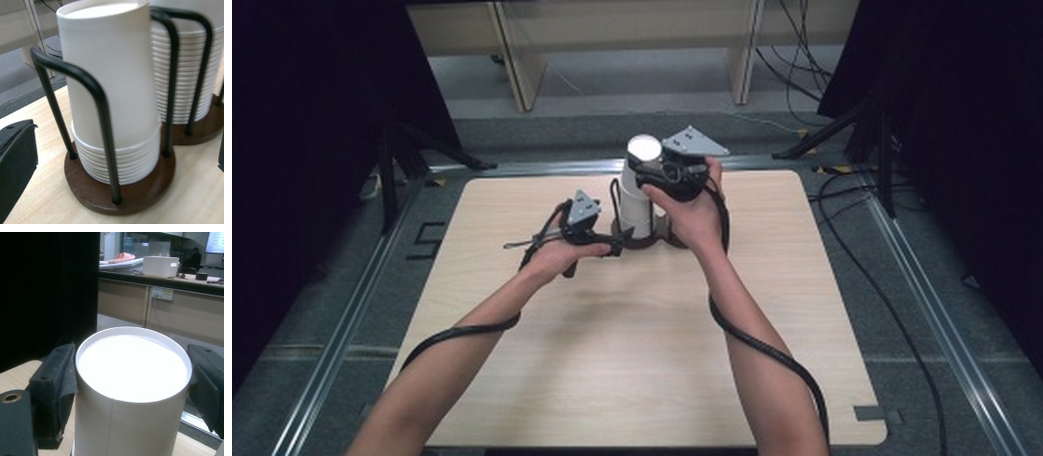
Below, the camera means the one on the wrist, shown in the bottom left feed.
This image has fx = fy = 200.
distance from camera to point (57, 254): 1.26 m
range point (4, 335) to point (118, 278): 0.72 m
camera proximity the upside-down white paper cup @ (131, 390) vs point (118, 278): the upside-down white paper cup @ (131, 390)
camera range to point (4, 335): 1.15 m
distance camera to point (131, 284): 1.66 m
greater camera distance (point (37, 390), point (64, 310)): point (64, 310)
